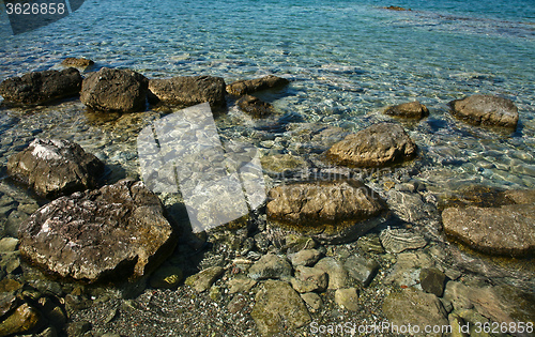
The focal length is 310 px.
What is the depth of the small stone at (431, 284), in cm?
331.2
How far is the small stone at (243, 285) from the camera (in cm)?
324.4
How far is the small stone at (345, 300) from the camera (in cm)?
310.7
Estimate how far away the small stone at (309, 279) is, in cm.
330.7
